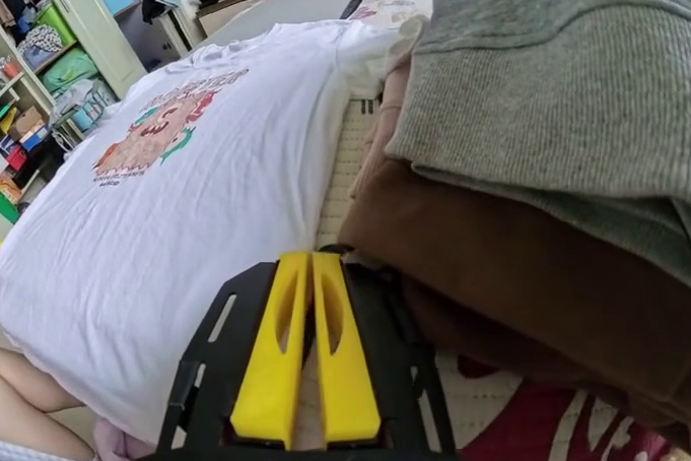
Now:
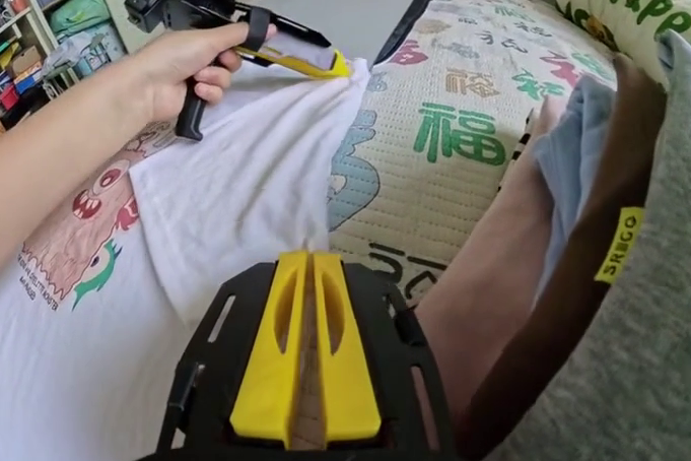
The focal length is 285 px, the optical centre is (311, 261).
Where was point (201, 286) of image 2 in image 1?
[262, 110]
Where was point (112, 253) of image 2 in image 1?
[189, 128]
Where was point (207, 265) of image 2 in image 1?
[263, 103]
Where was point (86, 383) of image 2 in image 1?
[180, 182]
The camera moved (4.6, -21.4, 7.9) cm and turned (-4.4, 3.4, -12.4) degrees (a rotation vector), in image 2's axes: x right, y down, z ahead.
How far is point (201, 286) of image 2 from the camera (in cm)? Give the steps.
In image 1: (262, 110)
Lens distortion: too large to triangulate
Estimated depth ≈ 19.1 cm
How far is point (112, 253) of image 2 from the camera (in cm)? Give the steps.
In image 1: (189, 128)
Lens distortion: too large to triangulate
Estimated depth ≈ 21.7 cm
